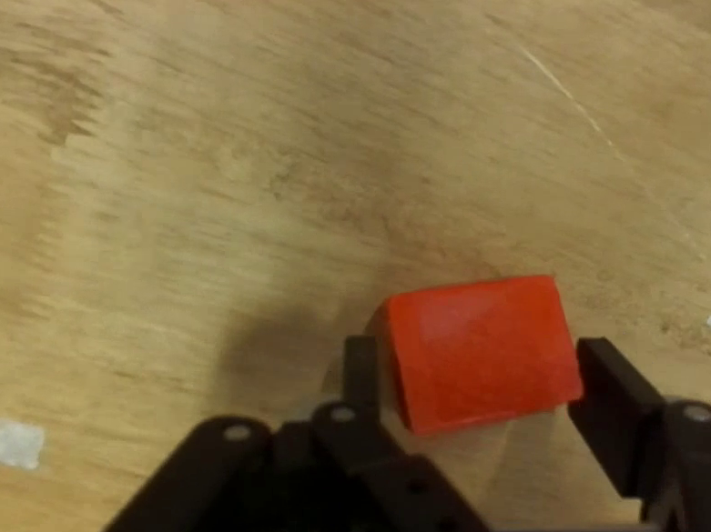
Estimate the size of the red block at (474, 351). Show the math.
Physical span ≈ 4.3 cm
Edges: (390, 369), (570, 332)
Apparent span = √((570 - 390)² + (369 - 332)²) = 184 px
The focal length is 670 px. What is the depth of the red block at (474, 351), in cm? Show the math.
Depth = focal length · physical span / apparent span = 670 · 4.3 / 184 = 15.7 cm
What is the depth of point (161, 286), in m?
0.170
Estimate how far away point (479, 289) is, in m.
0.156
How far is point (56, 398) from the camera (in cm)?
17.6
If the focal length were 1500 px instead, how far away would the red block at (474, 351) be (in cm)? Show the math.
Depth = focal length · physical span / apparent span = 1500 · 4.3 / 184 = 35.1 cm
